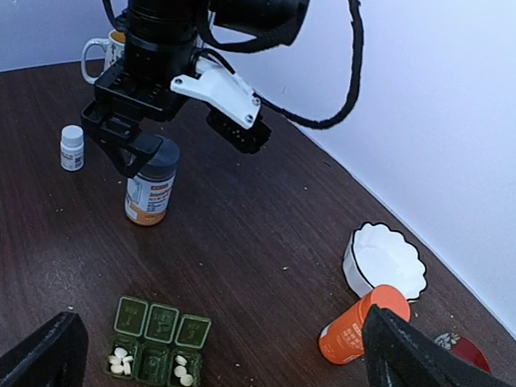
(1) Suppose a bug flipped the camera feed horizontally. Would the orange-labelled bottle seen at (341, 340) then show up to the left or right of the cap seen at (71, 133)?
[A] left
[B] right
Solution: [A]
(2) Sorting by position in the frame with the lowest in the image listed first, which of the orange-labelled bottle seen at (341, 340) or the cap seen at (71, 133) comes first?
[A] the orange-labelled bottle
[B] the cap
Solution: [A]
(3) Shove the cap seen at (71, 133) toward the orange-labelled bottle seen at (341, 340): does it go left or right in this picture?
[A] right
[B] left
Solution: [A]
